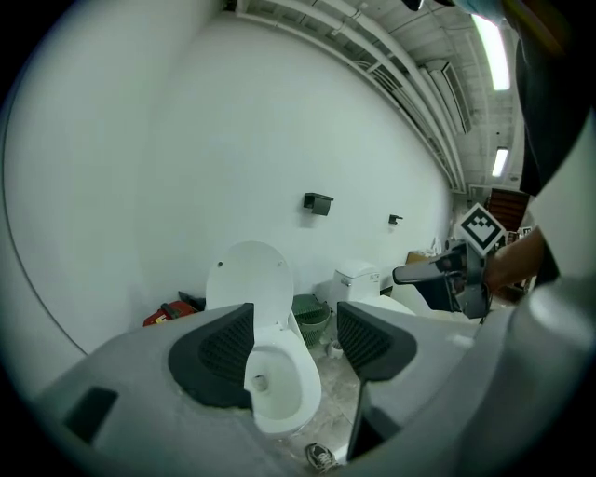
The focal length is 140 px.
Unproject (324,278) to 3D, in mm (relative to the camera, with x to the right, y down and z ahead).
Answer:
(232, 381, 1221)

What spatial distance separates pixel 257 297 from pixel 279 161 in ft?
2.630

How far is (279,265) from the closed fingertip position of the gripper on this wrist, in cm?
52.9

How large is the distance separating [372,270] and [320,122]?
121.2 centimetres

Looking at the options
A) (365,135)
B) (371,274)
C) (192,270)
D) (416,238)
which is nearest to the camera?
(192,270)

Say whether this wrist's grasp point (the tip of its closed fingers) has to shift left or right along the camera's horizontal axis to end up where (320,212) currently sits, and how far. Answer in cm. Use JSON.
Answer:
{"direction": "right", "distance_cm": 14.3}

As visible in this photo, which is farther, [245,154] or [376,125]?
[376,125]

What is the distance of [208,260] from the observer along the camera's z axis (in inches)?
30.38

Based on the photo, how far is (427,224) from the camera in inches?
90.56

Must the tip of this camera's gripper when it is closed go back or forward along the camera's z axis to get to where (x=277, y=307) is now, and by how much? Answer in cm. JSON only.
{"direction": "forward", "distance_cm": 50.2}

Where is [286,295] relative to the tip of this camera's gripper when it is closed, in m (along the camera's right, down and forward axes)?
(-0.066, 0.229, 0.519)

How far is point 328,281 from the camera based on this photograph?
125.1 centimetres

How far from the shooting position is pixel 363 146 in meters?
1.127

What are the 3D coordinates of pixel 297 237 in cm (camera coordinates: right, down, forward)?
(-0.9, 1.0, 101.3)

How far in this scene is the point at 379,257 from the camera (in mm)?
1577

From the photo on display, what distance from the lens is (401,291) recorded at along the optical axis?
149.0 cm

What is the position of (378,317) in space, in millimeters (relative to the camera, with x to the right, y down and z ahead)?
(43, 44, 63)

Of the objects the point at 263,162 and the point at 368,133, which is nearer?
the point at 263,162

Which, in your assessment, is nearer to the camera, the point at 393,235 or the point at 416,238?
the point at 393,235

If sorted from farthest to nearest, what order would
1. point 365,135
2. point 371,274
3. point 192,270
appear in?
point 365,135 → point 371,274 → point 192,270

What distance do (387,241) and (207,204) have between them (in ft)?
6.178

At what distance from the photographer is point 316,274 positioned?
3.827 ft

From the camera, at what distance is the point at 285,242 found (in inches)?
38.60

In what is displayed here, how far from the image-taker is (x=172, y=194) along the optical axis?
0.611 meters

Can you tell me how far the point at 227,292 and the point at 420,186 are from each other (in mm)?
2862

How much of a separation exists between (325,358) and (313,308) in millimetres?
421

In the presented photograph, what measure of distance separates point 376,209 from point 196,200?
1558 millimetres
